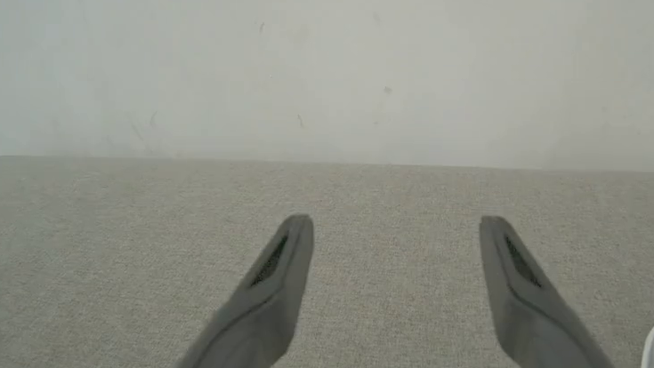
how far is the spot at pixel (157, 44) from the spot at pixel (396, 21) in real life
Roughly is fine. Answer: 33 centimeters
Tell me the distance between the spot at pixel (6, 328) and the spot at pixel (68, 23). Roughly is fine. Answer: 49 centimeters
The spot at pixel (572, 272) vs the spot at pixel (68, 23): is the first one nearer the camera? Answer: yes
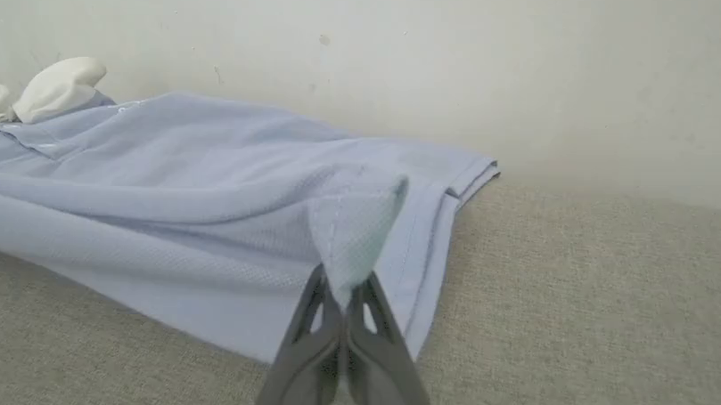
how far is the spot at pixel (559, 238) from the spot at pixel (537, 38) in real life
Roughly is fine. Answer: 16 centimeters
Tell me the distance between the spot at pixel (703, 174) and the spot at pixel (482, 327). Roughly is fine. Answer: 30 centimeters
The spot at pixel (482, 327) vs the spot at pixel (559, 238): is the first one nearer the camera? Answer: yes
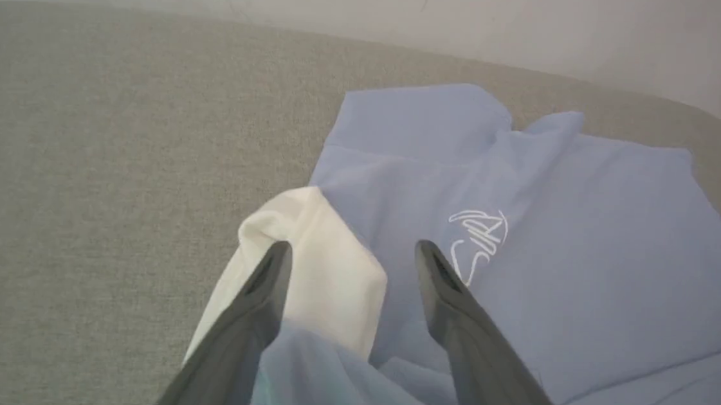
how far is the spot at pixel (12, 96) from the spot at pixel (165, 157) in real life
Roughly is fine. Answer: 13 centimeters
Tell me the distance between the spot at pixel (618, 330) and the spot at pixel (256, 239). Roughly is fine. Answer: 25 centimeters
The spot at pixel (12, 96) vs the spot at pixel (327, 30): is the first one nearer the camera? Answer: yes
